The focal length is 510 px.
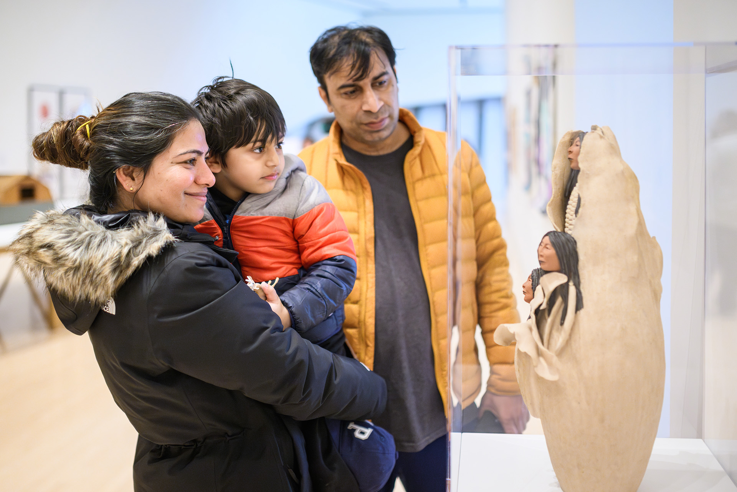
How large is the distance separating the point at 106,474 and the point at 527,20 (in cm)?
346

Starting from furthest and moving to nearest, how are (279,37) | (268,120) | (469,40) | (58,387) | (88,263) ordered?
(469,40) → (279,37) → (58,387) → (268,120) → (88,263)

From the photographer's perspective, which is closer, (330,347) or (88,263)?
(88,263)

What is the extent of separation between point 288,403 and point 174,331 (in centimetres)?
25

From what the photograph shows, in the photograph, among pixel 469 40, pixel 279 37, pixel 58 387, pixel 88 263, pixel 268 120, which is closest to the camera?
pixel 88 263

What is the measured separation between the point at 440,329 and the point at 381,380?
310 mm

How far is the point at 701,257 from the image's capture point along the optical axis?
877 mm

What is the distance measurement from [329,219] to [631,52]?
0.67 m

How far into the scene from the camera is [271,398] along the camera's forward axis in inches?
35.7

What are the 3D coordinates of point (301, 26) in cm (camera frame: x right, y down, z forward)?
(-77, -253, 588)

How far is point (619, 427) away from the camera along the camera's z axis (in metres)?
0.85

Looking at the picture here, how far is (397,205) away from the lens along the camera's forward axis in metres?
1.47

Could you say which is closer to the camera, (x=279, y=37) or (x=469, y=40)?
(x=279, y=37)

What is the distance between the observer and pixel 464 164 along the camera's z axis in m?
0.97

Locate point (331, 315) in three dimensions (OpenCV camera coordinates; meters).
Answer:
(-0.08, 0.16, 1.16)

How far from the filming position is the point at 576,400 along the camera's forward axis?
85 centimetres

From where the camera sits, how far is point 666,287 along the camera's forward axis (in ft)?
2.87

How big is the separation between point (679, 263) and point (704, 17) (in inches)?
25.4

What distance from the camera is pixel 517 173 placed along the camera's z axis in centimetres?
93

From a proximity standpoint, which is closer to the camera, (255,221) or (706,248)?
(706,248)

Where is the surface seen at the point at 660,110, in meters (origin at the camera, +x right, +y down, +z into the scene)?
(0.49, -0.23, 0.86)

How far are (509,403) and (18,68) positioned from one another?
450cm

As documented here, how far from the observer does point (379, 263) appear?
1.45 m
